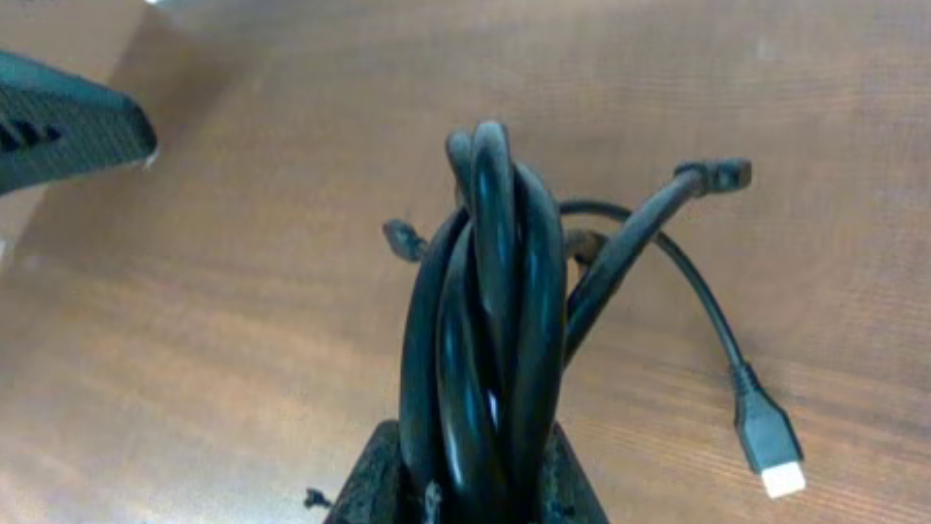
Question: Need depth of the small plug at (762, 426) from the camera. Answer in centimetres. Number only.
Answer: 30.5

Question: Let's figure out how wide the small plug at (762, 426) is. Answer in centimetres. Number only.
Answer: 2.4

